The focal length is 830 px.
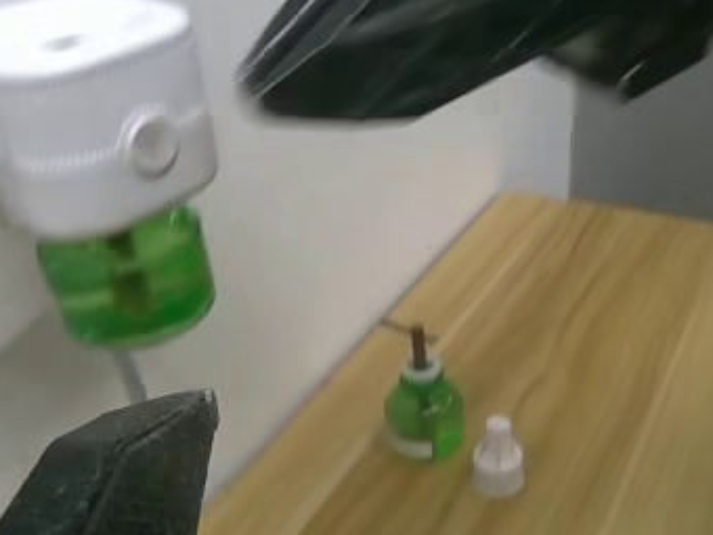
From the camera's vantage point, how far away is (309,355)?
49.3 centimetres

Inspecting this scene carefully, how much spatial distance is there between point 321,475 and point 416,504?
5.6cm

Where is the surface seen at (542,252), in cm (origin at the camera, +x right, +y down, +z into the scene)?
(13.8, -1.1, 61.7)

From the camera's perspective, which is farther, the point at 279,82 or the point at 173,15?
the point at 173,15

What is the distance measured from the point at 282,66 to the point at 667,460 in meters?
0.353

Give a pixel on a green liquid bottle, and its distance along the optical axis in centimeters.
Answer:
[126,277], 22.4 centimeters

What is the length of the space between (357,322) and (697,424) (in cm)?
21.6

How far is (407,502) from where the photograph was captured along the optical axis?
1.360ft

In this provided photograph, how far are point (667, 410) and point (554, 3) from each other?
35.2cm

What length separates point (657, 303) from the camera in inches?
21.46

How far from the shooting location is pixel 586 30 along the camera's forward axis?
0.161m

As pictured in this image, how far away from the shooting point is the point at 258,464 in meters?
0.454

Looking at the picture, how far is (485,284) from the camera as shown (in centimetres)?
58.6

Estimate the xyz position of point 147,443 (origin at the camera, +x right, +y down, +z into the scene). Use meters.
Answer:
(-0.020, 0.017, 0.082)

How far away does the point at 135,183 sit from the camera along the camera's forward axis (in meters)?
0.204

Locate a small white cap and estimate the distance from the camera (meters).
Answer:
[491, 454], 0.404 meters

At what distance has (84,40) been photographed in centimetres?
20.1

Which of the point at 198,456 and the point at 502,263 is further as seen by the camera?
the point at 502,263

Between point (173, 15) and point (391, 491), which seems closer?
point (173, 15)
